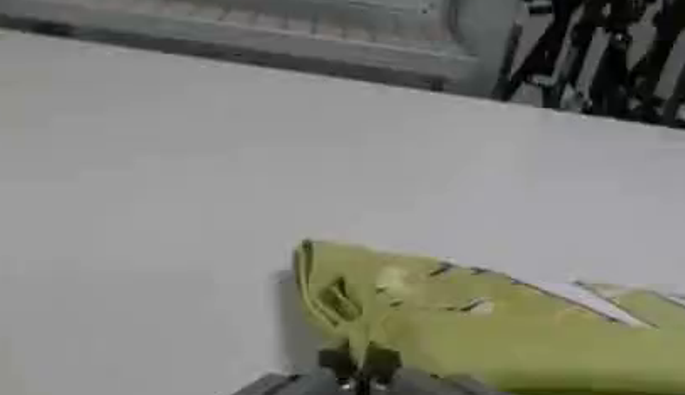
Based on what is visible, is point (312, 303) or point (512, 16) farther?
point (512, 16)

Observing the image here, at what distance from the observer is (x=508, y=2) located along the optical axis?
0.933 meters

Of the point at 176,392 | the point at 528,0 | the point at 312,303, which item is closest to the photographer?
the point at 176,392

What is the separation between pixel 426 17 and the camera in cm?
133.2

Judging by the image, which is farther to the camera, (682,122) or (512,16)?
(682,122)

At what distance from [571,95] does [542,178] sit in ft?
2.636

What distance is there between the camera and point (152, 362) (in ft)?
0.700

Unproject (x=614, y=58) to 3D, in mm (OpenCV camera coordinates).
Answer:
(501, -255, 1050)

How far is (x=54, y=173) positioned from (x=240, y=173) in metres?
0.112

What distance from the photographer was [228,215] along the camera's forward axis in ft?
1.050

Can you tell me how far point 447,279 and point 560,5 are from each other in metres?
1.117

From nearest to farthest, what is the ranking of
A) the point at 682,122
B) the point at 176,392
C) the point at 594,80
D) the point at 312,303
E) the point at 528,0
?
the point at 176,392
the point at 312,303
the point at 528,0
the point at 594,80
the point at 682,122

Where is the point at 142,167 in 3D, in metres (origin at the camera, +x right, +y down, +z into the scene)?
(-0.128, -0.019, 0.353)

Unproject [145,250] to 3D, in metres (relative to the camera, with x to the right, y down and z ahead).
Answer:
(-0.099, 0.027, 0.276)

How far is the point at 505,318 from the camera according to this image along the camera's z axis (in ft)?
0.867

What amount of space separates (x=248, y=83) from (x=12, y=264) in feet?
1.033

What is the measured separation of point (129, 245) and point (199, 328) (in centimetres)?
7.2

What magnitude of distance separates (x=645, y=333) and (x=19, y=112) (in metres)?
0.419

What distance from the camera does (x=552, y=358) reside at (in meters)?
0.239

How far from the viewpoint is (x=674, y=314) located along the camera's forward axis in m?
0.281

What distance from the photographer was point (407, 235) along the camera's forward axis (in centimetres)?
32.9

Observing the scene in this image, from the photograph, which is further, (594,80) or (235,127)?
(594,80)

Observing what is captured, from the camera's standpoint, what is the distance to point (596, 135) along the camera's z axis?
554 millimetres
